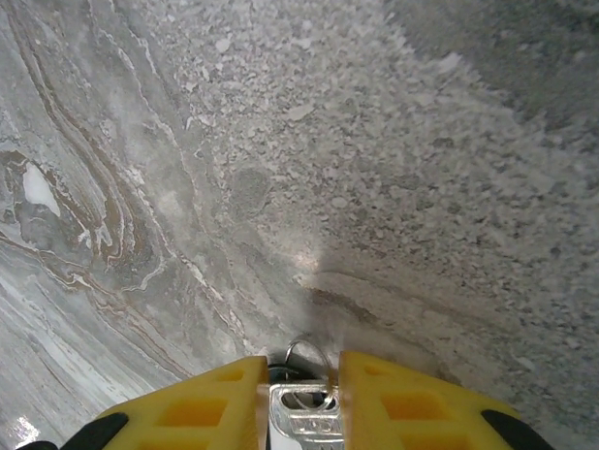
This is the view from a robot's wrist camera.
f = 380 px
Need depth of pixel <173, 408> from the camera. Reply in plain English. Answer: Maybe 6.9 cm.
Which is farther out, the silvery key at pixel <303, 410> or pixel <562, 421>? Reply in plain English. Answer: That's the silvery key at pixel <303, 410>.
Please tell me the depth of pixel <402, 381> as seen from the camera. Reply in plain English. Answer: 7.4 cm, roughly.
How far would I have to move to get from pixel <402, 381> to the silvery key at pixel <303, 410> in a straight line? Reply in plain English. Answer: Somewhere around 3.9 cm.
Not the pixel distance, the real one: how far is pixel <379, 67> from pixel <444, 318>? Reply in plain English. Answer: Somewhere around 5.1 cm.
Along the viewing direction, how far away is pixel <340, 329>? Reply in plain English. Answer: Around 9.3 cm.
